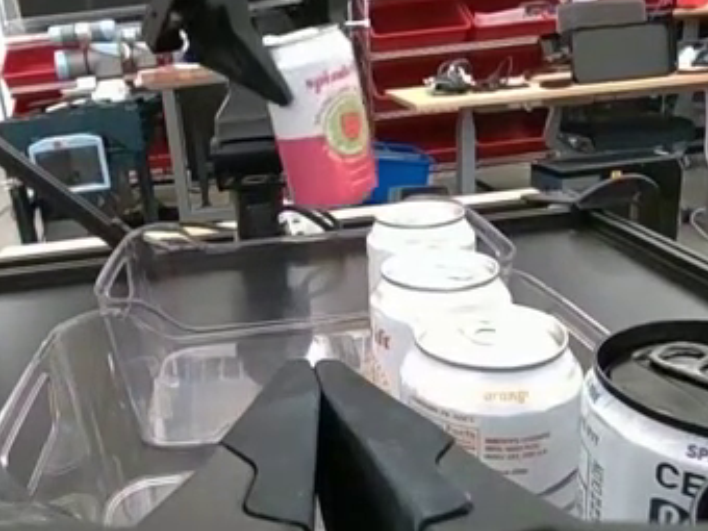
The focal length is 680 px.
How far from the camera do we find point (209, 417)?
454 millimetres

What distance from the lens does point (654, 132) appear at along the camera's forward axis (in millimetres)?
2823

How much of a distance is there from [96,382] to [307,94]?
234mm

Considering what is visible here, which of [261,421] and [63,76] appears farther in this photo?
[63,76]

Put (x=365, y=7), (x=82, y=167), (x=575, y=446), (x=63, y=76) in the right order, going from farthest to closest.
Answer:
1. (x=365, y=7)
2. (x=63, y=76)
3. (x=82, y=167)
4. (x=575, y=446)

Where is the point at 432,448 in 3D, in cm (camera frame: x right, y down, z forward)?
(0.8, 2.0, 7.6)

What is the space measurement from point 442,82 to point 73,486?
2625 millimetres

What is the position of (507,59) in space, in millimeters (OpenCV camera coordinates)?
(690, -954, 3259)

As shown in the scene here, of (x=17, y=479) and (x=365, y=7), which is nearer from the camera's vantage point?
(x=17, y=479)

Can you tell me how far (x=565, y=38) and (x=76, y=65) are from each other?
1.911 metres

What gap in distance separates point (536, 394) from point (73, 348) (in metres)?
0.232

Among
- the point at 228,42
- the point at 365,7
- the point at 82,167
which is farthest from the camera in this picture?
the point at 365,7

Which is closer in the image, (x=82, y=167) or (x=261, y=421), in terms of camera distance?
(x=261, y=421)

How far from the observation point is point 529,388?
23.9cm

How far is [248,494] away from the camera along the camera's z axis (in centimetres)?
6.2

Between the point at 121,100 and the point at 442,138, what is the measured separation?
1671mm

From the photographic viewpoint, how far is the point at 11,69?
2723 millimetres

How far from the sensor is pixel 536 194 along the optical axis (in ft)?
2.884

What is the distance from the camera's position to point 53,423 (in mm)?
306

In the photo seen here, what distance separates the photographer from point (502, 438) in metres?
0.238

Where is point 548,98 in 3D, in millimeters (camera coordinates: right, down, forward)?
(650, -569, 2427)

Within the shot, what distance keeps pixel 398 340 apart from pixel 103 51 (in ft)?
9.021

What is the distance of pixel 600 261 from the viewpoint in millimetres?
709
